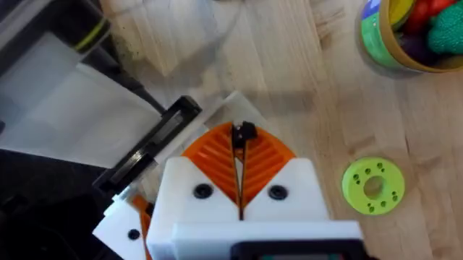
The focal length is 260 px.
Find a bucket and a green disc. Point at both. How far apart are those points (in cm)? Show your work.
Bucket: at (380, 42), depth ≈ 32.5 cm
Green disc: at (373, 183), depth ≈ 40.6 cm
Gap in the image plane ≈ 19.4 cm
Depth gap = 40.6 - 32.5 = 8.1 cm
Straight-line distance = √(gap in the image plane² + depth gap²) = √(19.4² + 8.1²) = 21.0 cm
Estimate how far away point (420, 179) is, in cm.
41.3
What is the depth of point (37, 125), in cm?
13.3
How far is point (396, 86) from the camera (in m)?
0.401
